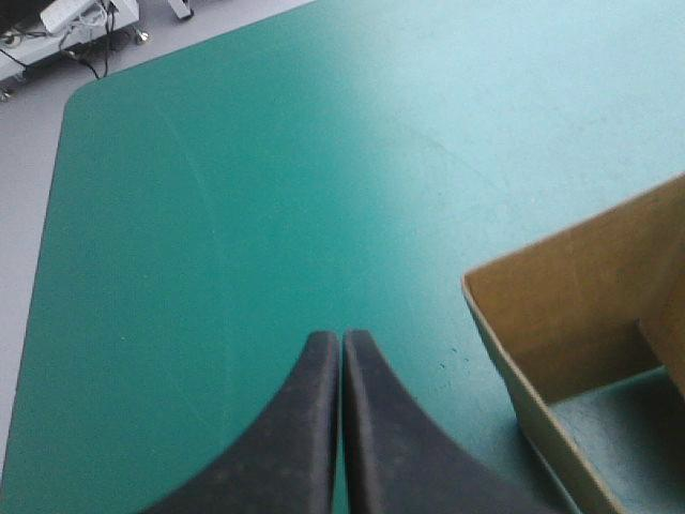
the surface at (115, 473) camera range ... 394 mm
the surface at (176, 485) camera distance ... 377 mm
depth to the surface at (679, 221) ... 237 mm
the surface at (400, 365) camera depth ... 371 mm
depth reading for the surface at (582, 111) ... 428 mm
